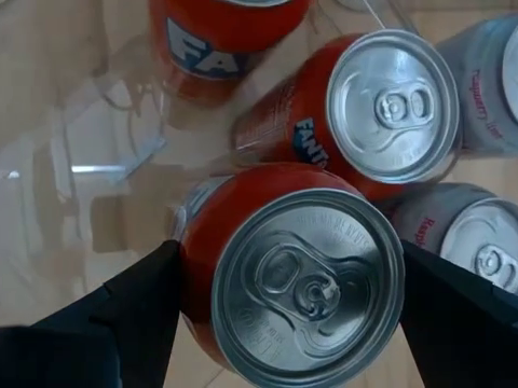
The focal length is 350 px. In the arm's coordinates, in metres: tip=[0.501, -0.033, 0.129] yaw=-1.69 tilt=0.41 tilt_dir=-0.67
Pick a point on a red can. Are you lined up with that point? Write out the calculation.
Red can: pixel (308, 282)
Going straight down, the gripper lands at: (280, 254)
Gap right in the image ≈ 0.000 m
Gap up in the image ≈ -0.004 m
Image right, in the arm's axes = (cos(yaw), sin(yaw)) = (cos(-1.69), sin(-1.69)) = (-0.119, -0.993)
Image up, in the arm's axes = (-sin(yaw), cos(yaw)) = (0.993, -0.119)
Move = gap right × image right + gap up × image up = 0.000 × (-0.119, -0.993) + (-0.004) × (0.993, -0.119) = (-0.004, 0.000) m
Goal = tip + move = (0.501, -0.033) + (-0.004, 0.000) = (0.497, -0.033) m
Distance to move = √((-0.004)² + 0.000²) = 0.004 m
Lined up (within 0.02 m)? 0.004 < 0.02, so yes
